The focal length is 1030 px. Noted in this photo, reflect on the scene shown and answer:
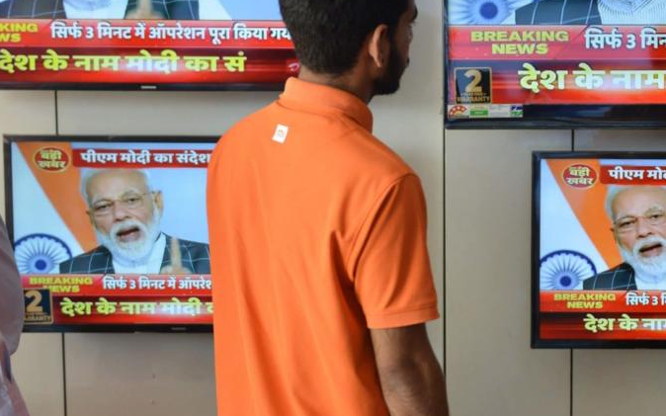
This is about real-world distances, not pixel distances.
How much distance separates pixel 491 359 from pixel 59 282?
117 cm

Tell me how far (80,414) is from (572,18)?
1.71 m

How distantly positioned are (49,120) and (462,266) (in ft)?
3.89

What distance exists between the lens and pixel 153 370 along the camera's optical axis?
114 inches

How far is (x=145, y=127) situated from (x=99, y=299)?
1.55 ft

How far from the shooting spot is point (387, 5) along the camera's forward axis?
5.14ft

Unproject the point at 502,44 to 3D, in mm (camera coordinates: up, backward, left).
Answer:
(415, -2602, -431)

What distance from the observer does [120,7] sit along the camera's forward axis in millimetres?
2661

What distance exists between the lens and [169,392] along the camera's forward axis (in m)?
2.89

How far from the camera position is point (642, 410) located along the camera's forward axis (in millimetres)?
2812

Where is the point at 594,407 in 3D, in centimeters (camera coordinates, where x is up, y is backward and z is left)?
(-56, -282, -73)

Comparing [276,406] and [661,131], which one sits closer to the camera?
[276,406]

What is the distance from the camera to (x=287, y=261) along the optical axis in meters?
1.51

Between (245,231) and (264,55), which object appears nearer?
(245,231)

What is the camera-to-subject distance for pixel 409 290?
146cm

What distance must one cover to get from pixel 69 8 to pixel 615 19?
1383 millimetres

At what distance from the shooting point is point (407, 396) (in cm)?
151

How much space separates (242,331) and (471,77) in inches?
48.7

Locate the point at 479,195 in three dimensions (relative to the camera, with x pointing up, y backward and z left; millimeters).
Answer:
(35, -2781, -399)

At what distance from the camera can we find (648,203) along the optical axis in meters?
2.64
